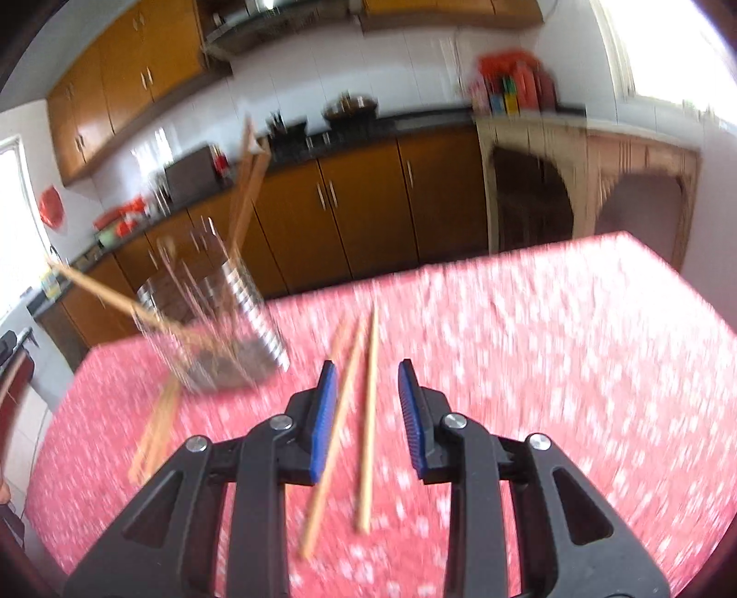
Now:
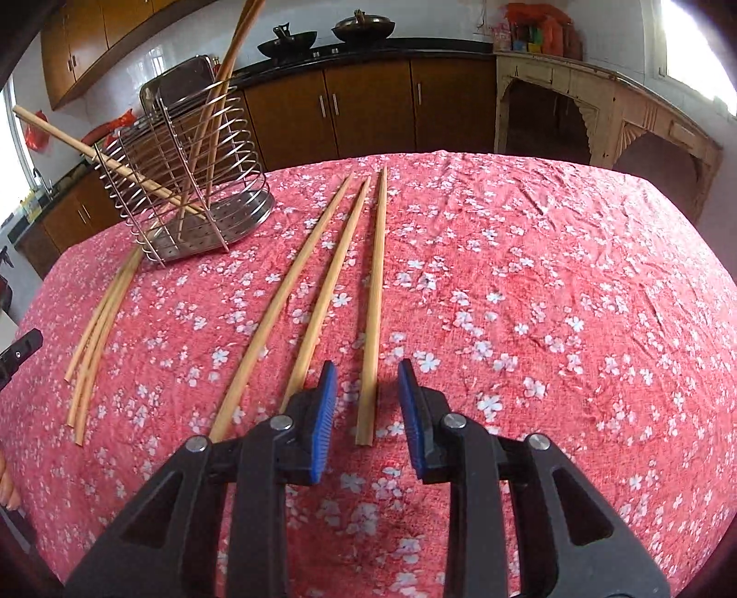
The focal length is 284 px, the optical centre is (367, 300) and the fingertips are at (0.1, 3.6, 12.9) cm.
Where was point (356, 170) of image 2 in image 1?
[352, 309]
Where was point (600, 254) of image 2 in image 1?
[561, 364]
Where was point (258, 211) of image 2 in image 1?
[275, 353]
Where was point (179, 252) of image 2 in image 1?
[216, 387]
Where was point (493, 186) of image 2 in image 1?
[468, 308]
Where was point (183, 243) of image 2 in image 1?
[218, 379]
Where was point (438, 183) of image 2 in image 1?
[419, 317]
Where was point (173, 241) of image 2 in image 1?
[207, 375]
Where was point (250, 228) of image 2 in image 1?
[271, 368]
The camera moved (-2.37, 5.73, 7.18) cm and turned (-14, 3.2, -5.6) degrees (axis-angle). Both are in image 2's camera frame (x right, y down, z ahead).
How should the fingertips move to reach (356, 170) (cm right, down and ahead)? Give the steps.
In image 1: (352, 309)
Lens distortion: too large to triangulate
Estimated depth ≈ 28.3 cm
Right of the camera ≈ -1.2 cm
Down from the camera ≈ -13.9 cm
From the fingertips = (right, down, depth) - fingertips = (-1.2, -13.9, 28.3) - (0.1, 3.6, 12.9) = (-1.3, -17.5, 15.4) cm
Would the fingertips close on that exact spot? no
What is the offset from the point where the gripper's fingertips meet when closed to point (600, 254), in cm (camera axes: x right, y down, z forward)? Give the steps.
In image 1: (561, 364)
Lens distortion: too large to triangulate
Estimated depth ≈ 17.1 cm
Right of the camera ≈ 19.1 cm
Down from the camera ≈ -3.7 cm
From the fingertips = (right, down, depth) - fingertips = (19.1, -3.7, 17.1) - (0.1, 3.6, 12.9) = (19.0, -7.3, 4.2) cm
Would the fingertips close on that exact spot? no
